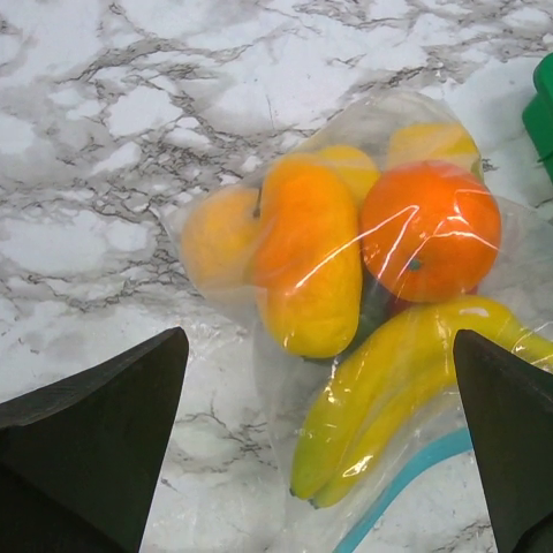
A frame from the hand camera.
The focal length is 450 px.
Is the orange fruit @ (430, 218) located on the left relative to the gripper in this image?
(a) Yes
(b) No
=> (b) No
how much do we shift the wrist sideways to center the fingers on the yellow banana @ (361, 460)
=> Right by 18mm
Along the gripper's pointing direction, how far is the fingertip plane from the orange fruit @ (430, 218)?
(a) 144mm
(b) 77mm
(c) 271mm
=> (b) 77mm
